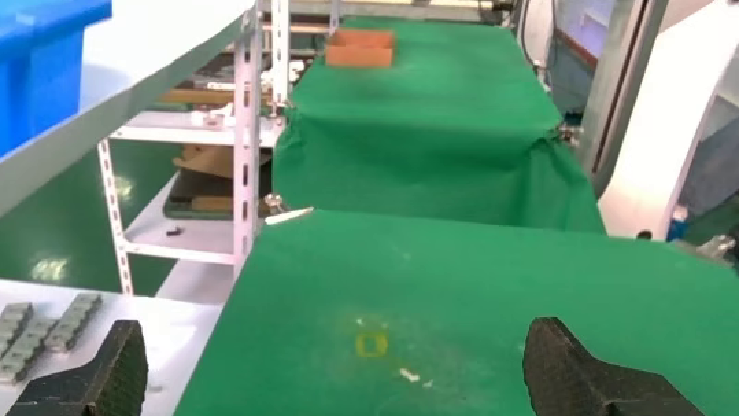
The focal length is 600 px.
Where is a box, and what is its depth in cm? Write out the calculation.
Position in the image: (357, 47)
Endpoints: (326, 48), (394, 48)
Size in pixels = 394 - 326 = 68 px
Physical size ≈ 17.8 cm
Distance = focal length × physical size / size in pixels = 600 × 17.8 / 68 = 157.1 cm
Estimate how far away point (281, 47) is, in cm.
129.7
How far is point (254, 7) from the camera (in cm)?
61.0
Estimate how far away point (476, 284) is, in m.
0.693
